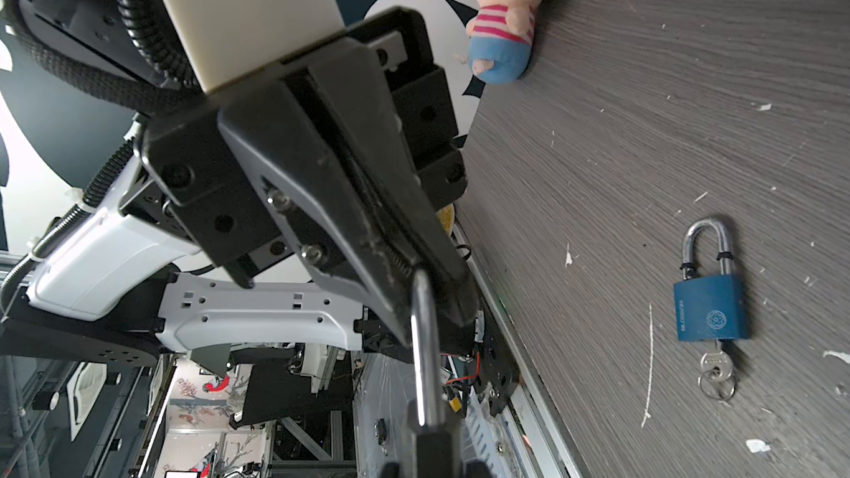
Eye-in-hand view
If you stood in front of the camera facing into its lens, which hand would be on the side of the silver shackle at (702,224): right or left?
Left.
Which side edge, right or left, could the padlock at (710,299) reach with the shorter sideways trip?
Right.
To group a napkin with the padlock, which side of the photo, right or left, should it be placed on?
Right.
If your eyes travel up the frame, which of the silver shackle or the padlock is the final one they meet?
The silver shackle.
